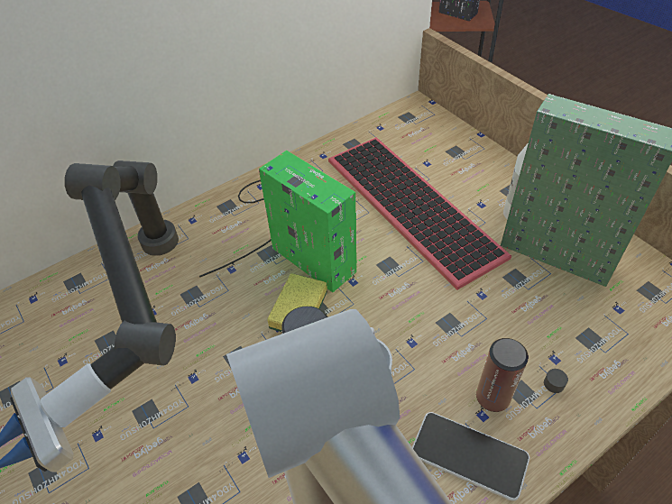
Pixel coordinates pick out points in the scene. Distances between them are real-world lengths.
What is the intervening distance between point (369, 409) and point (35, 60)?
81.2 cm

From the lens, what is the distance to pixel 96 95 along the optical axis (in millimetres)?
965

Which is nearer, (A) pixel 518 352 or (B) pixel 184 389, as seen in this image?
(A) pixel 518 352

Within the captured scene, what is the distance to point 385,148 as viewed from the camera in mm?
1288

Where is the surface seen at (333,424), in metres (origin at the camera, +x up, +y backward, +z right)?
(-0.100, -0.336, -0.002)

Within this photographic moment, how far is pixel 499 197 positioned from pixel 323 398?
95.1cm

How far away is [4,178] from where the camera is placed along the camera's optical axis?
956 millimetres

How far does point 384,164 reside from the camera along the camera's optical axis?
1.25 metres

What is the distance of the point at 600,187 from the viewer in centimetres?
90.8

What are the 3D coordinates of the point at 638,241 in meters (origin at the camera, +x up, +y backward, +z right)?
(0.020, -1.106, 0.576)

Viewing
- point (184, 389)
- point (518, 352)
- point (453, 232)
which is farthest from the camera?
point (453, 232)

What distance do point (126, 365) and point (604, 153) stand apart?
742 millimetres

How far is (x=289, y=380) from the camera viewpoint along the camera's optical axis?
1.092 feet

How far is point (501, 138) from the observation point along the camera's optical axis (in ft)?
4.24

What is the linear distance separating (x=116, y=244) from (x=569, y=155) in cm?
69.1

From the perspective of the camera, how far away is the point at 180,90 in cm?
105.6

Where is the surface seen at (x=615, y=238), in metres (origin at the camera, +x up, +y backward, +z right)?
(0.022, -0.957, 0.461)

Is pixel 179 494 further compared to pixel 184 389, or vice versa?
pixel 184 389

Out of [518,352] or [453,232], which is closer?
[518,352]

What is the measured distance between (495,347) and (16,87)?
0.81 m

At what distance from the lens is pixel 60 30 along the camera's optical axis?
34.31 inches

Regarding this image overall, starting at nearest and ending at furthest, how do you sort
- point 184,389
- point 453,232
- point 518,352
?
point 518,352 → point 184,389 → point 453,232

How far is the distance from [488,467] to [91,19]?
2.933 feet
